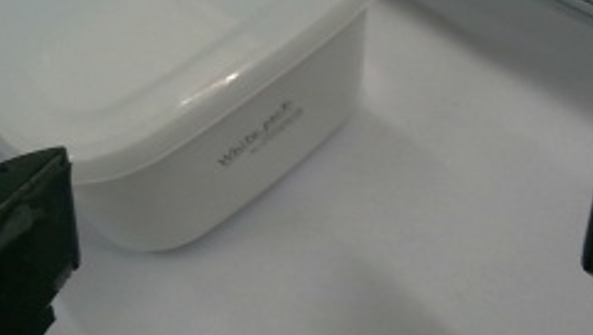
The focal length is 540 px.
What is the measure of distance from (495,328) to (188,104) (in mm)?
105

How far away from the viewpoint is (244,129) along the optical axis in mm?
147

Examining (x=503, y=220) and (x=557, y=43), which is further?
(x=557, y=43)

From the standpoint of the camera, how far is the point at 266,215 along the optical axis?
17.8 cm

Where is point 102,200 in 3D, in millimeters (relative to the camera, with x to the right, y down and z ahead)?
(-52, 9, 142)

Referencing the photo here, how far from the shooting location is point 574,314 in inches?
6.03

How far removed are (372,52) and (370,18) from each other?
19 millimetres

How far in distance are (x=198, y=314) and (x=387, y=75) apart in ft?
0.36

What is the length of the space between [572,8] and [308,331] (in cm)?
16.1

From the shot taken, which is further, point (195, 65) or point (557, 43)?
point (557, 43)

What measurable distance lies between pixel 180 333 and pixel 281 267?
0.117 feet

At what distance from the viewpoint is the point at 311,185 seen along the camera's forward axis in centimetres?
18.2

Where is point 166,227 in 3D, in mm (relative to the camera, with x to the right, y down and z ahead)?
(-39, 18, 159)

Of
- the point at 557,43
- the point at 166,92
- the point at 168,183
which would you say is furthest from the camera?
the point at 557,43

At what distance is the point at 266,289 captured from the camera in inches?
6.50

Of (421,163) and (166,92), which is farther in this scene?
(421,163)

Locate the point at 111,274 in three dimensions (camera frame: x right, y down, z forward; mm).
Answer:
(-59, 34, 172)

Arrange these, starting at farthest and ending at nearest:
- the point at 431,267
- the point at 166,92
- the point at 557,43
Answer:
the point at 557,43, the point at 431,267, the point at 166,92

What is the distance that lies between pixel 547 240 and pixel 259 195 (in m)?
0.09

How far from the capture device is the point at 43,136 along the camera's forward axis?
11.9cm

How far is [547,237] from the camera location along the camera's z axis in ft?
0.54

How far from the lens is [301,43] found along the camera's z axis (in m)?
0.13

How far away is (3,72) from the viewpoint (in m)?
0.13
